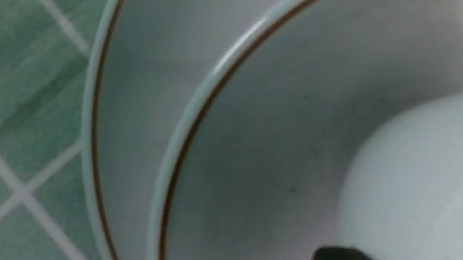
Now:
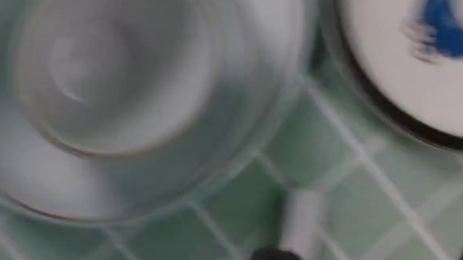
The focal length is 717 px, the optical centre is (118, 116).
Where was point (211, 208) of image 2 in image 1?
out of view
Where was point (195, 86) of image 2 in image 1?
out of view
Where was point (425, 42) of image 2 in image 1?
out of view
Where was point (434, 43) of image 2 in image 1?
out of view
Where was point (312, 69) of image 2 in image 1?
out of view
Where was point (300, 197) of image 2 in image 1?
out of view
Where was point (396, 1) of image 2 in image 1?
out of view
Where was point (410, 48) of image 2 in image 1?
out of view
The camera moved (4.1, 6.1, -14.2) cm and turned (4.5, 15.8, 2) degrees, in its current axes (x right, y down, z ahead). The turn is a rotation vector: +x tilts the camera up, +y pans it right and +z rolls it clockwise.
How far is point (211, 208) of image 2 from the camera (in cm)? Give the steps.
In image 1: out of view, so can't triangulate
Depth by eye ≈ 35.3 cm
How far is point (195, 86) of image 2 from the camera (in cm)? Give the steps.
In image 1: out of view, so can't triangulate
Depth by eye ≈ 25.6 cm
